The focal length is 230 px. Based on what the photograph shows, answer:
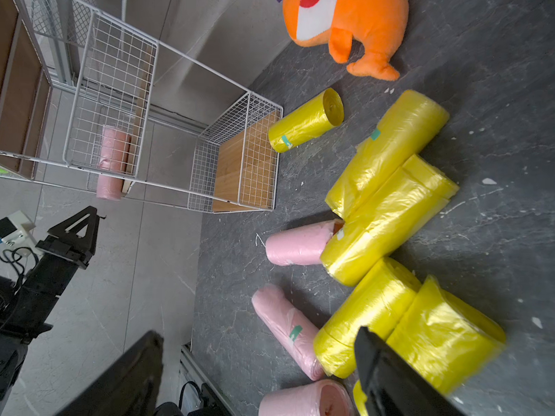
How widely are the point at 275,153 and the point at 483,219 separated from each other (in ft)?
1.094

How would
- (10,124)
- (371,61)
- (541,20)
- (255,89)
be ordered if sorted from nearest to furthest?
(541,20) < (371,61) < (10,124) < (255,89)

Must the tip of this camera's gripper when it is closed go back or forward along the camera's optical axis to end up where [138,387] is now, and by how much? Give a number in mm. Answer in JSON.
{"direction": "back", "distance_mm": 22}

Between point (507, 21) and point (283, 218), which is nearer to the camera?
point (507, 21)

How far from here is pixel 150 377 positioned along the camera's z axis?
0.081 metres

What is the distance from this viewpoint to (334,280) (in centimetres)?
32.7

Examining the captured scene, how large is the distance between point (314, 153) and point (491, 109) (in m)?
0.214

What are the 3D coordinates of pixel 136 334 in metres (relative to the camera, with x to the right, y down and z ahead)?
(-0.429, 0.358, 0.681)

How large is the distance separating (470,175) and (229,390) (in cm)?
55.4

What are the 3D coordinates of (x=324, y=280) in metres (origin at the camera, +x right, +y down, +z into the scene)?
(0.067, 0.097, 0.341)

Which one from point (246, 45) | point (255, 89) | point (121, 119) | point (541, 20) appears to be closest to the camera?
point (541, 20)

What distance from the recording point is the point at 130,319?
0.676 metres

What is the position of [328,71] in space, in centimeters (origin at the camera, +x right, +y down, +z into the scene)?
(8.2, -21.0, 39.0)

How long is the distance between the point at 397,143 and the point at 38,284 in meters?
0.538

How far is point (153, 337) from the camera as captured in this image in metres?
0.085

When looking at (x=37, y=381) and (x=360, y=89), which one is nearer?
(x=360, y=89)

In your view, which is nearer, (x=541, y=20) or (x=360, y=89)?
(x=541, y=20)

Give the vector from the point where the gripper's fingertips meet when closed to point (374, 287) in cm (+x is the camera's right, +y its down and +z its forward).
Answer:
(10.1, 2.3, 14.3)

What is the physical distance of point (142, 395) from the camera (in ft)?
0.252

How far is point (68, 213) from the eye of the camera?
61.6 centimetres

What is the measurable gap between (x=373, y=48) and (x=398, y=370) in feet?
1.026

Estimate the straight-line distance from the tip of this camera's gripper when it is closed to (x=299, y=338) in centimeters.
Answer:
23.6

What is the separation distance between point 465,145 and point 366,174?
8.9 centimetres

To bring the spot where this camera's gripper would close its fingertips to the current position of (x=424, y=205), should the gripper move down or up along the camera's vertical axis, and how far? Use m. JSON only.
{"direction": "up", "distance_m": 0.053}

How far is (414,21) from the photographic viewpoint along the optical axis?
0.288 metres

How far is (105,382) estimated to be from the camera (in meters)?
0.063

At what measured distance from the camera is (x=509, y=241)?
0.201m
